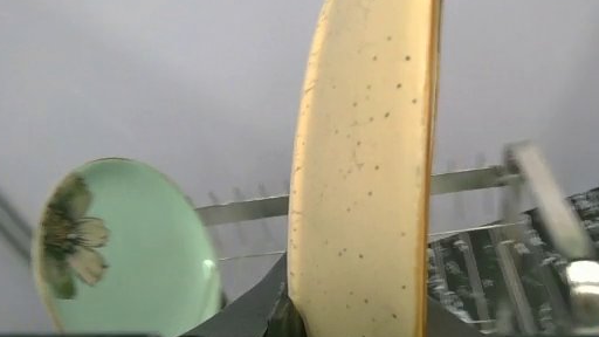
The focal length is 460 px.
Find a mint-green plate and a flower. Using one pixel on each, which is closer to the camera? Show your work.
Mint-green plate: at (124, 256), depth ≈ 39.3 cm
Flower: at (71, 235), depth ≈ 34.8 cm
Comparison: 34.8 < 39.3
Closer to the camera: flower
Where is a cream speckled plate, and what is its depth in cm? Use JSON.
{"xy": [363, 145], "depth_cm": 7.7}
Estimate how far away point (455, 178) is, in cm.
48.0
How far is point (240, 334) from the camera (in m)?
0.076
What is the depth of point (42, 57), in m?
0.524
